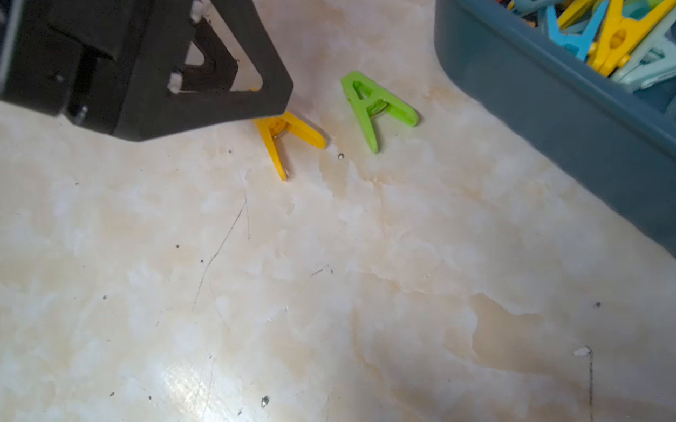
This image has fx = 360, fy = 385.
- the box wall at pixel (604,155) to the spot at pixel (507,217) dist (millimeters): 46
- true distance the spot at pixel (242,334) to the spot at pixel (457,45) (millimeters): 167
- camera proximity the spot at pixel (570,195) vs the box wall at pixel (604,155): box wall at pixel (604,155)
- the spot at pixel (242,334) depth estimate (millimeters): 180
- the spot at pixel (299,210) camera distance (millimeters): 200
